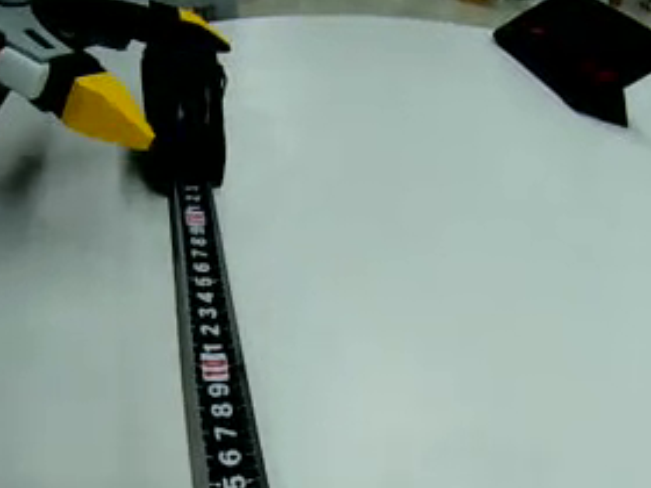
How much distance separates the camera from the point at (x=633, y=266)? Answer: 27.8 centimeters
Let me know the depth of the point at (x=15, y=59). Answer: 19.2 centimeters
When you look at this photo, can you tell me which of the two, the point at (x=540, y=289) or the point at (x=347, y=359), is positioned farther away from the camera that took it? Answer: The point at (x=540, y=289)
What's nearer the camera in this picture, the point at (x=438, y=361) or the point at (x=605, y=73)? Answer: The point at (x=438, y=361)
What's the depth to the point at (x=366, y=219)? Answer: 27.6 centimeters
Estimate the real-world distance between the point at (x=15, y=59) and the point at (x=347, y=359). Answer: 21.3 centimeters
